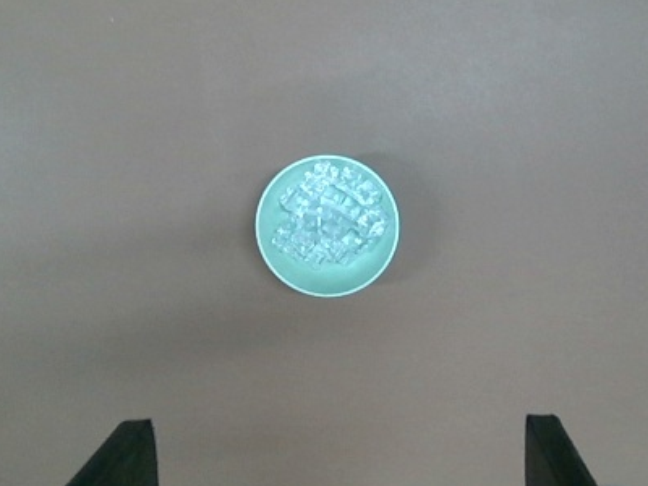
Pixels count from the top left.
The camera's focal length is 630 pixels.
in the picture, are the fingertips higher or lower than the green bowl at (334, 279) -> In the picture, the fingertips appear lower than the green bowl at (334, 279).
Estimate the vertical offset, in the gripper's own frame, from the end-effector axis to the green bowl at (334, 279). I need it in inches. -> Shift 2.7 in down.
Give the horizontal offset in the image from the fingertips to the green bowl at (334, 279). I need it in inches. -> Probably 1.2 in left.
